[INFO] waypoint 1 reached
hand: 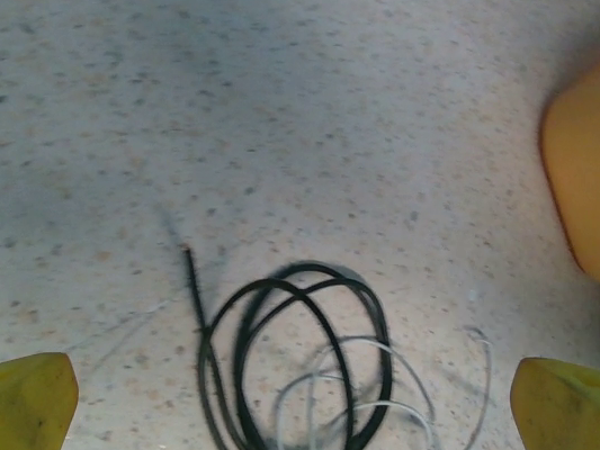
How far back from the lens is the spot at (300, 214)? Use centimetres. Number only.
19

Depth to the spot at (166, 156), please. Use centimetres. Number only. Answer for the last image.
16

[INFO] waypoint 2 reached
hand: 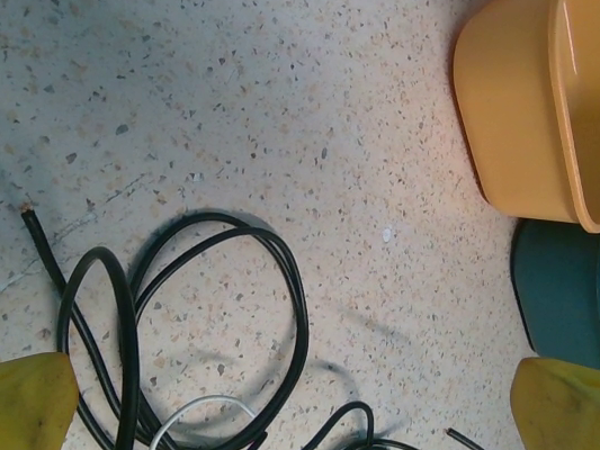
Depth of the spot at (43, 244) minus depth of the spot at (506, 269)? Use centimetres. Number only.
-22

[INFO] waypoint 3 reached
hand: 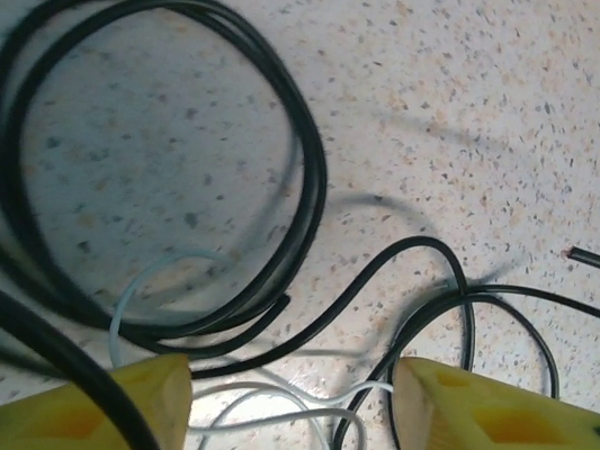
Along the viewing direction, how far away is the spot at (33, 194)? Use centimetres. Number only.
10

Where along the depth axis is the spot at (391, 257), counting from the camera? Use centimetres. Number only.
15

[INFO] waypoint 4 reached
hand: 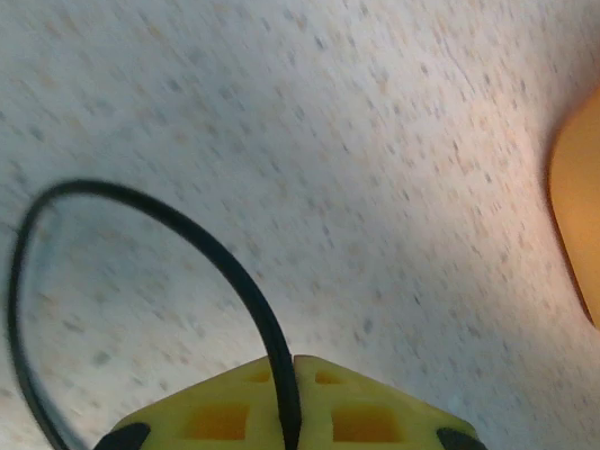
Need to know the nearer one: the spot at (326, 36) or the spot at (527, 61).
spot at (326, 36)

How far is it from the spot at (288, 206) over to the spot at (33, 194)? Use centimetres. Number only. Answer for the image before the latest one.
7

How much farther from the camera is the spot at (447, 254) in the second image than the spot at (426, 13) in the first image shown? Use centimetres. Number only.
4

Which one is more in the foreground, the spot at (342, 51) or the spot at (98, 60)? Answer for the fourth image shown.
spot at (98, 60)

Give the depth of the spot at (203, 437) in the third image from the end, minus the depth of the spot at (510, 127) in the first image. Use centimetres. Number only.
-11

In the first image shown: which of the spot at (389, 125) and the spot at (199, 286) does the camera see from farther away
spot at (389, 125)

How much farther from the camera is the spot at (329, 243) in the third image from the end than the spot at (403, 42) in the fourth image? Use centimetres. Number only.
4

